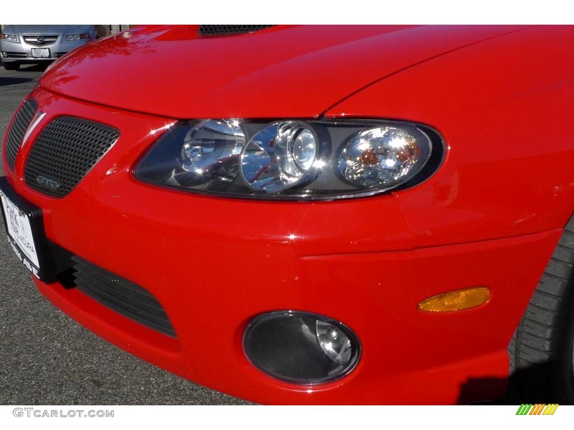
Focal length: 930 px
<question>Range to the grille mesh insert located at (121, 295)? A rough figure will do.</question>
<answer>It's roughly 180 cm from the lens.</answer>
